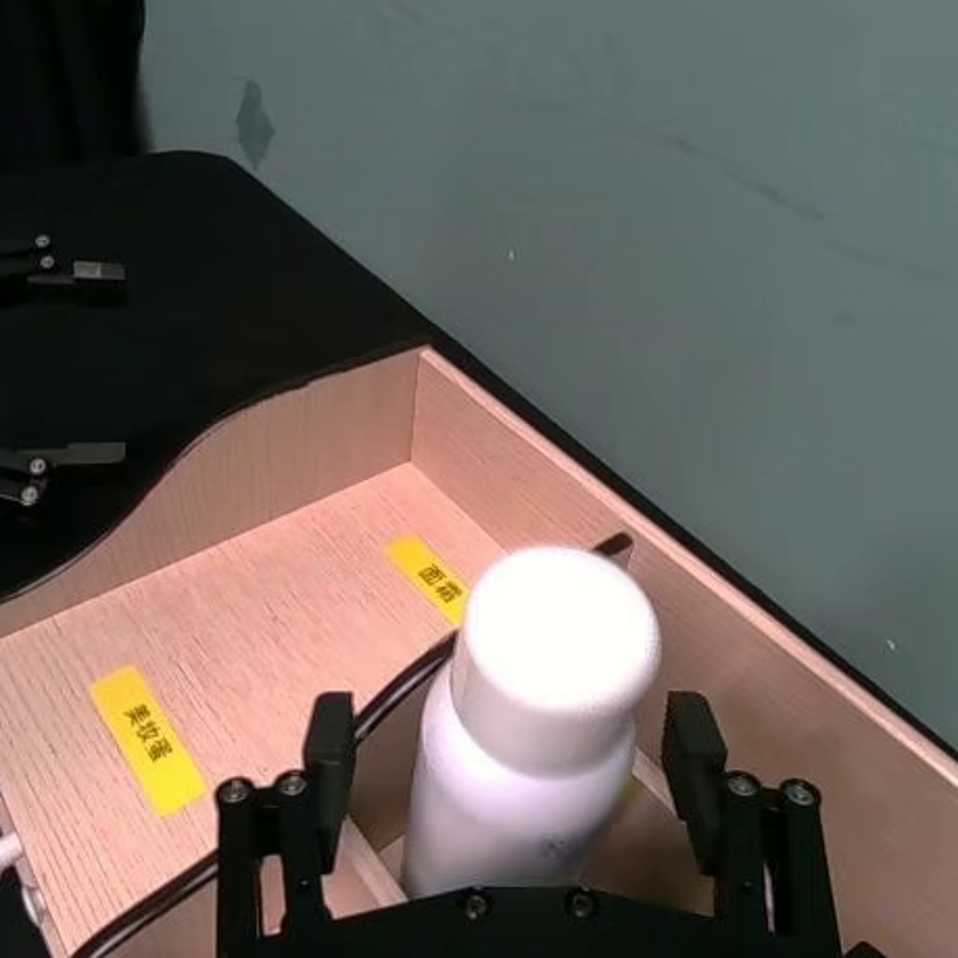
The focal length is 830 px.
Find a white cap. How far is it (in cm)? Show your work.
Pixel: (554, 666)
Endpoints: (530, 768), (582, 551)
Size in pixels = √((582 − 530)² + (768 − 551)²) = 223 px
True size ≈ 4.0 cm
Distance = focal length × true size ÷ size in pixels = 830 × 4.0 ÷ 223 = 14.9 cm
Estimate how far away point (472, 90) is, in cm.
47.5
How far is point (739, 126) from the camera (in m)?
0.349
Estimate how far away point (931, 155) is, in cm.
29.3
